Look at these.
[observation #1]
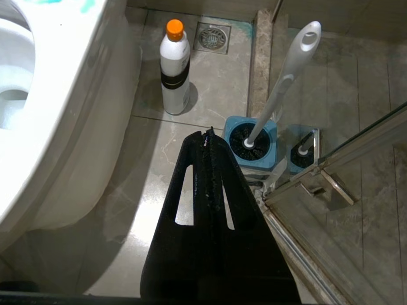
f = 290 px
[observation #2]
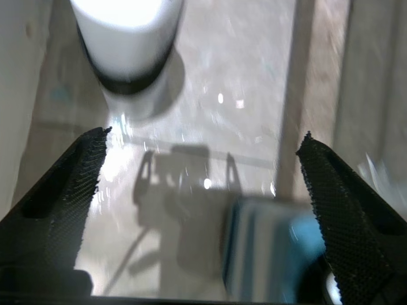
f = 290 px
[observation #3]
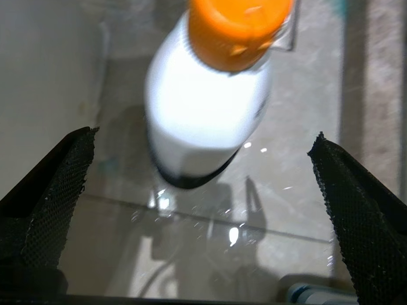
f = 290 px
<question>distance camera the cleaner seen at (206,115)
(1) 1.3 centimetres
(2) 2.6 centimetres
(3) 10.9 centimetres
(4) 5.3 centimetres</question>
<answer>(3)</answer>
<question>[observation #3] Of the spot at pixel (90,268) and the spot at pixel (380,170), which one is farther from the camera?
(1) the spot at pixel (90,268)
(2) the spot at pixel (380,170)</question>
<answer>(2)</answer>
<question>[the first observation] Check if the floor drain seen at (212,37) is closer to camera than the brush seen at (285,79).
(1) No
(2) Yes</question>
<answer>(1)</answer>
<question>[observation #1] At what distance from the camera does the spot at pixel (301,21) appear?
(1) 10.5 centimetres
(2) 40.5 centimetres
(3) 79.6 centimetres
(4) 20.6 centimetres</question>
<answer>(3)</answer>
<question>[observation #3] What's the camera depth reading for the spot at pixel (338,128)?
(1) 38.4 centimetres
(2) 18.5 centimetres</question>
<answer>(1)</answer>
